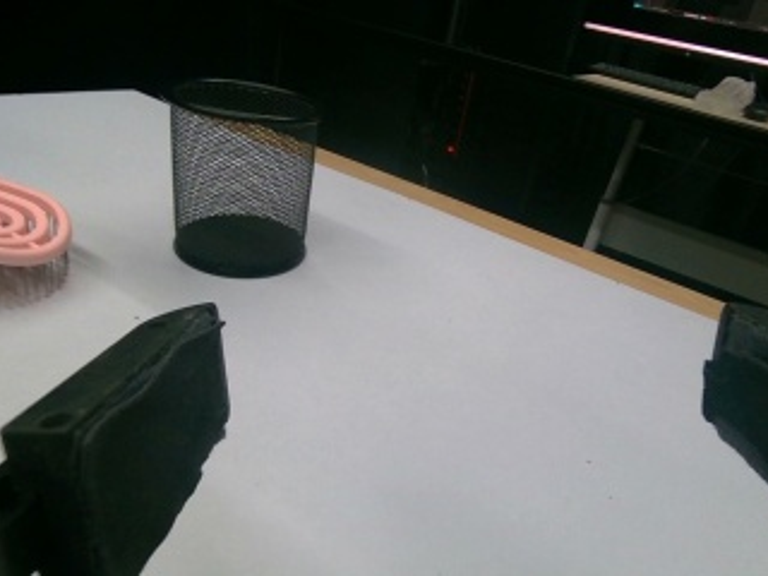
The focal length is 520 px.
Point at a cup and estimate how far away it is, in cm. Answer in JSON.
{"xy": [243, 123], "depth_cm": 26.9}
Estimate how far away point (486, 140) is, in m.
1.929
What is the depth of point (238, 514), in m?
0.184
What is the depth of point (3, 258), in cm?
23.9
